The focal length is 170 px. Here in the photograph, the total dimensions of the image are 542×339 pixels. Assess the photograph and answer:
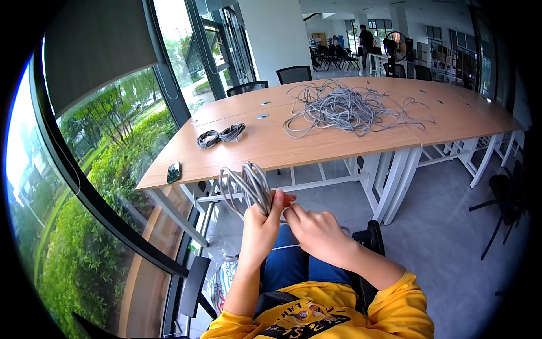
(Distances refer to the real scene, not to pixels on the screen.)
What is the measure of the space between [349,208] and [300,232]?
1285 millimetres

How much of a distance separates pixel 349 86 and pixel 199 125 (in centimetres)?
116.9

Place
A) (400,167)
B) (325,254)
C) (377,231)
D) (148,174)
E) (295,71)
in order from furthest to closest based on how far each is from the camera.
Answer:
(295,71)
(148,174)
(400,167)
(377,231)
(325,254)

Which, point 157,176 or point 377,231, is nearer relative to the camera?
point 377,231

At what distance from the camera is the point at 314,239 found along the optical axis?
0.23 m

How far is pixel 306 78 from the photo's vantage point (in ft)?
6.93

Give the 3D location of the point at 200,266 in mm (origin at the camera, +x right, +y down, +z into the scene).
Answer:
(-240, 323, 484)

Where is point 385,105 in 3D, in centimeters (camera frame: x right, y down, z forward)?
(67.1, -37.8, 81.2)

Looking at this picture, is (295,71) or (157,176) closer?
(157,176)

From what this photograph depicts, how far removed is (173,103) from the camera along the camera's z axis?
1.26 meters

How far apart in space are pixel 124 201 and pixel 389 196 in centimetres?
192.5

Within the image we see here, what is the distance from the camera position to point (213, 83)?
221.1 centimetres

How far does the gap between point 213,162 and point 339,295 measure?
27.27 inches

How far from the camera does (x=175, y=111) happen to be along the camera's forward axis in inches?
51.52

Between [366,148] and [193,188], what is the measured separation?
3.653ft

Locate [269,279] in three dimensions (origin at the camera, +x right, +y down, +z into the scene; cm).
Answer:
(-0.7, 37.6, 51.4)

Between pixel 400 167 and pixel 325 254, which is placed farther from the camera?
pixel 400 167

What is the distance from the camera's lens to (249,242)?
23.7cm

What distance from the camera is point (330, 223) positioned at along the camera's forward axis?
0.804ft

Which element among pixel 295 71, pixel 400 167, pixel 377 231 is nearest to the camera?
pixel 377 231

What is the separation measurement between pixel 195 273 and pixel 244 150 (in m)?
0.53

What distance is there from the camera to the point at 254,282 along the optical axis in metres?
0.24

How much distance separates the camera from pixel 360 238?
0.49 meters
